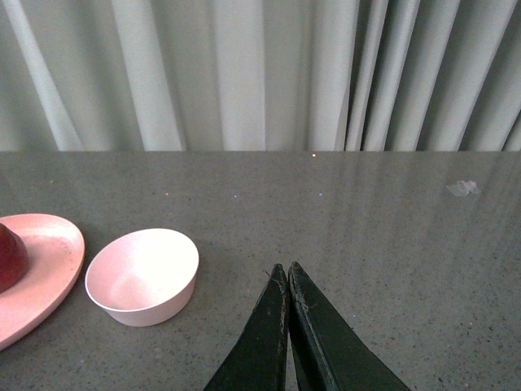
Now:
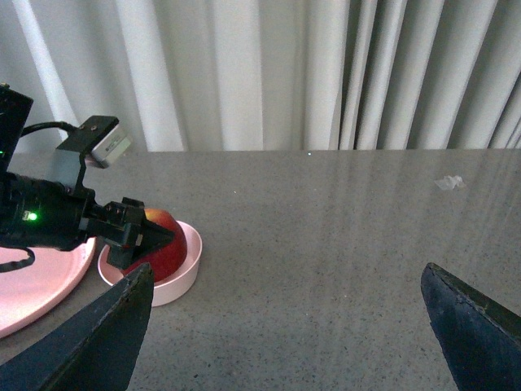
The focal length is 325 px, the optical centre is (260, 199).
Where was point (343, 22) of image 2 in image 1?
[352, 16]
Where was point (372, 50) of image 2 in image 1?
[382, 46]
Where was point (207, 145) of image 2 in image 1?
[207, 145]
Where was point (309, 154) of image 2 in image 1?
[314, 155]
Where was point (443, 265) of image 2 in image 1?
[459, 281]
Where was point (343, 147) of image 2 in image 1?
[349, 148]
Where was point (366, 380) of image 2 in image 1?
out of view
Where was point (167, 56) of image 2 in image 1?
[164, 51]
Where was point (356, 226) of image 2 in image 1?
[365, 236]
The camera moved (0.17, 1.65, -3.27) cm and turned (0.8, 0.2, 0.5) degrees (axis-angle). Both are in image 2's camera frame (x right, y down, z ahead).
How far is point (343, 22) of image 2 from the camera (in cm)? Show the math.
Same point in image 1: (352, 16)
Lens distortion: small
With the camera's turn undone = (352, 16) rotated by (-0.8, -0.2, -0.5) degrees = (349, 21)
Disparity in x = 349 - 343 = 6 px, too small to triangulate
Depth ≈ 55.3 cm
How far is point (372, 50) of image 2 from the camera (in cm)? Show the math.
Same point in image 1: (382, 46)
Lens distortion: small
With the camera's turn undone = (382, 46) rotated by (-0.8, -0.2, -0.5) degrees = (379, 51)
Disparity in x = 379 - 372 = 7 px, too small to triangulate
Depth ≈ 59.8 cm
